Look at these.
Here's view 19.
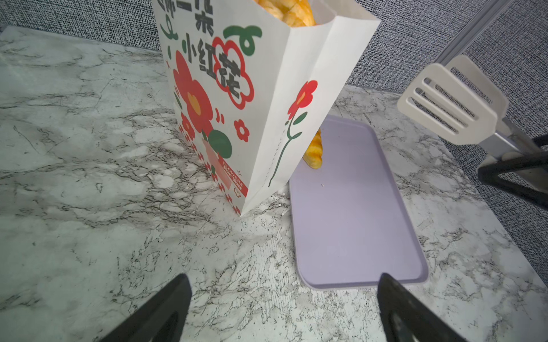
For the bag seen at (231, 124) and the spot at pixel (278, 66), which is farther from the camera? The bag seen at (231, 124)
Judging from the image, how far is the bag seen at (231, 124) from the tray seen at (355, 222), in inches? 11.8 in
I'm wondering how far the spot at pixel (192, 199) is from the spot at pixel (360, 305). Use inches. 12.2 in
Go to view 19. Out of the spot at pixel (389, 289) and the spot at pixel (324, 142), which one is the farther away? The spot at pixel (324, 142)
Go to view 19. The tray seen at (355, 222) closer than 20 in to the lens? Yes
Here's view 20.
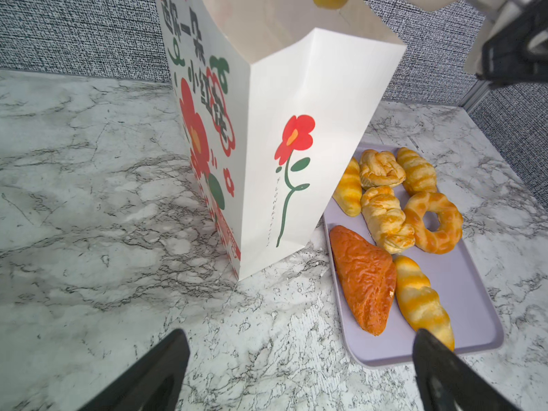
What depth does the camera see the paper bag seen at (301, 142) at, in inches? 6.1 in
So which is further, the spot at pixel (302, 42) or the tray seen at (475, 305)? The tray seen at (475, 305)
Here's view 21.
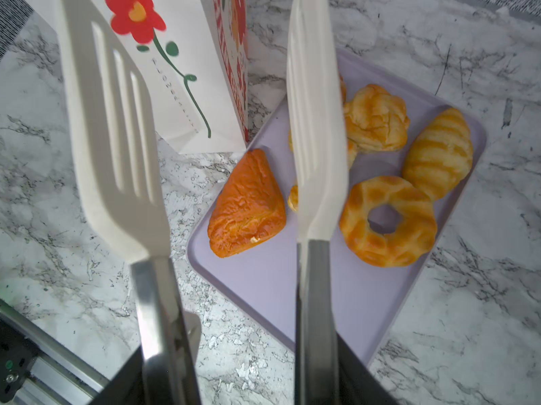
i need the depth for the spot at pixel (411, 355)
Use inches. 12.1 in
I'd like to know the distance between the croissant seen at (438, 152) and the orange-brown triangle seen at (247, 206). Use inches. 9.4 in
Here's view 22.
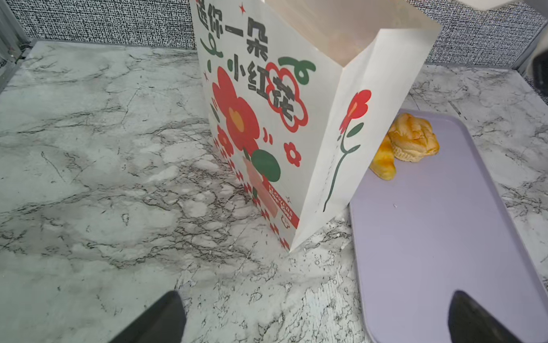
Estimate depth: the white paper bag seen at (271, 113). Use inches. 9.0 in
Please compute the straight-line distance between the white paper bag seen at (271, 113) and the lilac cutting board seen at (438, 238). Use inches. 12.4 in
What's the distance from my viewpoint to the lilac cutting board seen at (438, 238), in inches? 14.6 in
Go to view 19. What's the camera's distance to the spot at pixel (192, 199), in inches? 12.2 in
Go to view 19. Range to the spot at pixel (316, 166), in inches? 15.9 in
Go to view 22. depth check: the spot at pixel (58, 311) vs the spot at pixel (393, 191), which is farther The spot at pixel (393, 191)
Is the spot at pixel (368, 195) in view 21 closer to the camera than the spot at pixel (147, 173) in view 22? Yes
